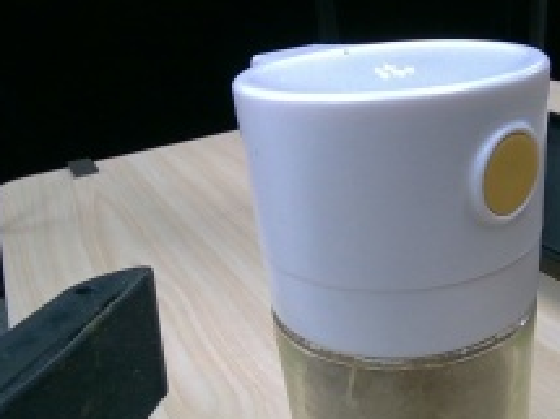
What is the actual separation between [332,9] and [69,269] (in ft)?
0.786

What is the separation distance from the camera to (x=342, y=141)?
3.68 inches

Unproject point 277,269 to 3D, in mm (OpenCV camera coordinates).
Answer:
(0, 12, 117)

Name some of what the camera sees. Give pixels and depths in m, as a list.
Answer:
- round yellow button (511,170): 0.095 m

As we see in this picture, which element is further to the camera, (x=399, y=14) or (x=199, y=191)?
(x=399, y=14)

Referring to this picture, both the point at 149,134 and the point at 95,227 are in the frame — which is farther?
the point at 149,134

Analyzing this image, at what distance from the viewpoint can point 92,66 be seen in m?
1.241

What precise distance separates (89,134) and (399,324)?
4.135 ft

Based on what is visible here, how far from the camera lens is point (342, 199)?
0.098m

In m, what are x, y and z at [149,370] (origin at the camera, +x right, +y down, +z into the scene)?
(-0.019, 0.025, 0.090)

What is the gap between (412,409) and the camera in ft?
0.371

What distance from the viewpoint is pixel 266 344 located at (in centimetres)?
26.1

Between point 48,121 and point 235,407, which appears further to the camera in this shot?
point 48,121

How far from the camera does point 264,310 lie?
288 millimetres

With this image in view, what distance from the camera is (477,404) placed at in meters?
0.114

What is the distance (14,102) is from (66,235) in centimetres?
92.2

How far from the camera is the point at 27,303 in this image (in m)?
0.329

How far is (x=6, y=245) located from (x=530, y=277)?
0.374 metres
